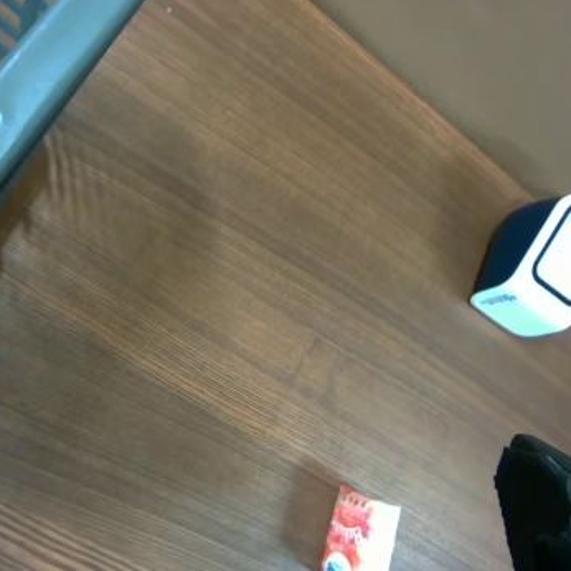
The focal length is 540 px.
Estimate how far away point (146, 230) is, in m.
0.422
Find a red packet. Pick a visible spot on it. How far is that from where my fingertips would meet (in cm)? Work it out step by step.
Where the fingertips would meet: at (231, 465), depth ~ 9.5 cm
Red packet: at (360, 538), depth ~ 41.2 cm
Ahead = object depth - fingertip depth = 41.2 - 9.5 = 31.7 cm
Right of the fingertips ~ 9.6 cm
Down from the fingertips ~ 16.9 cm
Straight-line distance = sqrt(ahead**2 + right**2 + down**2) = sqrt(31.7**2 + 9.6**2 + 16.9**2) = 37.2 cm
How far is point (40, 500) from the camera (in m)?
0.366
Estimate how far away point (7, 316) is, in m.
0.375
